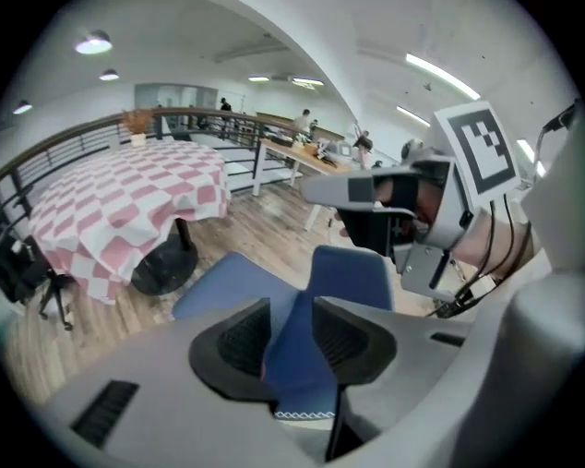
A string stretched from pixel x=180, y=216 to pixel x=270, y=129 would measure 4074 millimeters.
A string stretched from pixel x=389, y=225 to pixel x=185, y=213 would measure 518 millimeters.
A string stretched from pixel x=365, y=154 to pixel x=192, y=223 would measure 2866 millimeters.
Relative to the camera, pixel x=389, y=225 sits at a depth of 133 millimeters.
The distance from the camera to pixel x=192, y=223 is 1182 millimeters.
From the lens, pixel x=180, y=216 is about 363 millimeters away.
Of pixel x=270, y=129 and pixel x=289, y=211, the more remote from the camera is pixel x=270, y=129.
